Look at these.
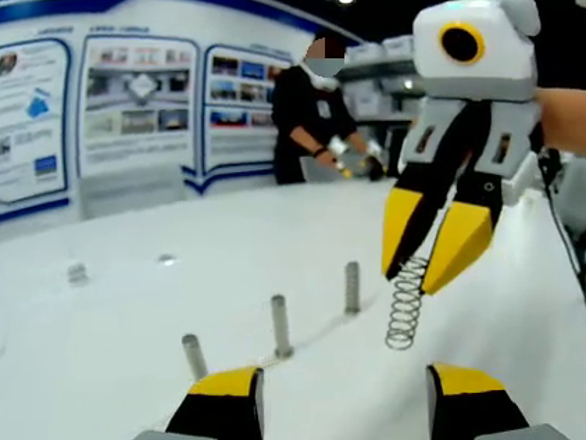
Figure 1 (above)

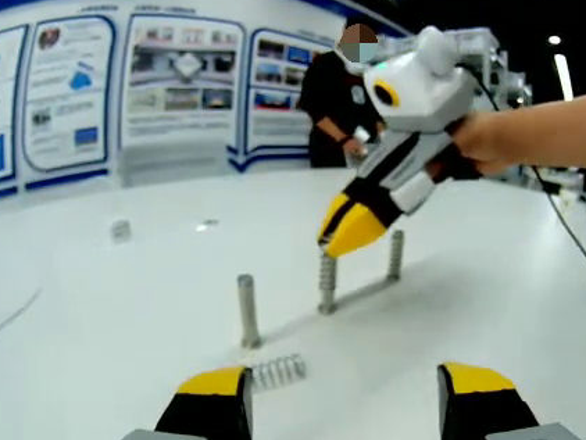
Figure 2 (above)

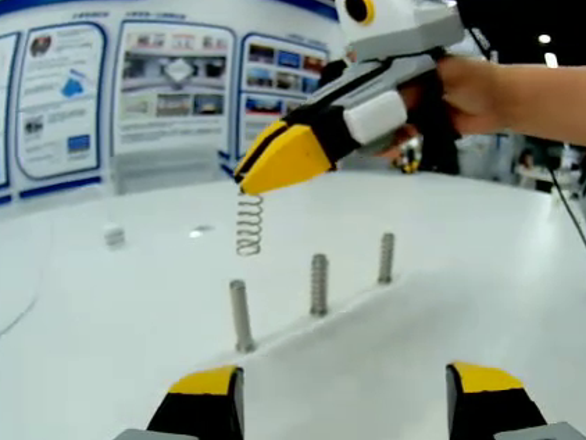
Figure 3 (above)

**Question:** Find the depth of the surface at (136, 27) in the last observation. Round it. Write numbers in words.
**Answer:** sixty-two inches

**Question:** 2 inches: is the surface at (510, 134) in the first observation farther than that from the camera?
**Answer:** yes

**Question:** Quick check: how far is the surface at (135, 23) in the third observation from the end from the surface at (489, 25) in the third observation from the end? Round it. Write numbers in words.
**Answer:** ninety-four inches

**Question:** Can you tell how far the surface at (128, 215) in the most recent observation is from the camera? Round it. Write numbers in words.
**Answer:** twenty-five inches

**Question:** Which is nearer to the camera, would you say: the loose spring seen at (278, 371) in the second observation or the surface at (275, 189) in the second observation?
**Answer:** the loose spring seen at (278, 371) in the second observation

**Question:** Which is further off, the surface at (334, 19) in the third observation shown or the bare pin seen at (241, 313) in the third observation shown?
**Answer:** the surface at (334, 19) in the third observation shown

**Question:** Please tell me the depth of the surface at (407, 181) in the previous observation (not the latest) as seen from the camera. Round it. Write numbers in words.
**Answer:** eight inches

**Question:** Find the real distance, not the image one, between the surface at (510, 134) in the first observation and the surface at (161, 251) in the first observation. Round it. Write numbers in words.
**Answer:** twenty-one inches

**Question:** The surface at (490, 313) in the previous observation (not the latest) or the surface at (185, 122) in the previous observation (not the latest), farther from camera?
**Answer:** the surface at (185, 122) in the previous observation (not the latest)

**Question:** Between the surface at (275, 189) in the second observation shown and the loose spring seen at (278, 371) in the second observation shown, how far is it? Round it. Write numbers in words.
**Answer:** twenty-seven inches

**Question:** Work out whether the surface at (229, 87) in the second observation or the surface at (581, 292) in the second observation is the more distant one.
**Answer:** the surface at (229, 87) in the second observation

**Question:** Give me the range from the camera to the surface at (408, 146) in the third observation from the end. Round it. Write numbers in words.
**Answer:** seven inches

